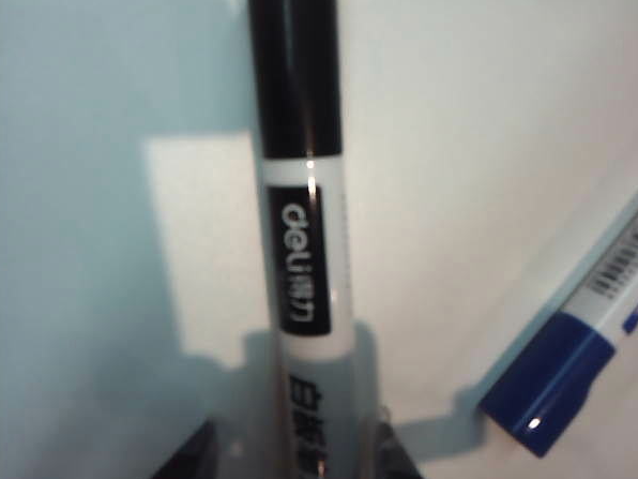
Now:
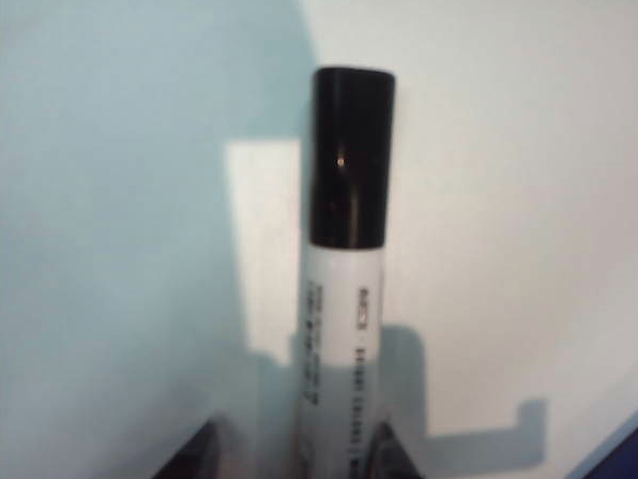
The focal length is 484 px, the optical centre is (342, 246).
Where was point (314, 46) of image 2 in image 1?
out of view
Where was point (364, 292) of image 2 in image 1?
moved
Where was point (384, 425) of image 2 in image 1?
on the gripper
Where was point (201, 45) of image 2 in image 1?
out of view
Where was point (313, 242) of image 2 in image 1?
moved
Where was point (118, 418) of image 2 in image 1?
out of view
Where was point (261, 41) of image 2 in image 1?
out of view
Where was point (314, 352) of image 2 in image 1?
moved
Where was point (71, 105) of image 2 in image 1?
out of view
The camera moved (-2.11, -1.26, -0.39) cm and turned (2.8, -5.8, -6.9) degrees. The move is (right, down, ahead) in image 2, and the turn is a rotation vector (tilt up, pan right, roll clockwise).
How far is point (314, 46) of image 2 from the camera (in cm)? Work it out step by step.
Same point in image 1: out of view, so can't triangulate
Depth by eye ≈ 9.1 cm
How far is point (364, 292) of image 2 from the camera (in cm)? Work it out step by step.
Same point in image 1: it moved, so can't triangulate
Depth by eye ≈ 8.3 cm
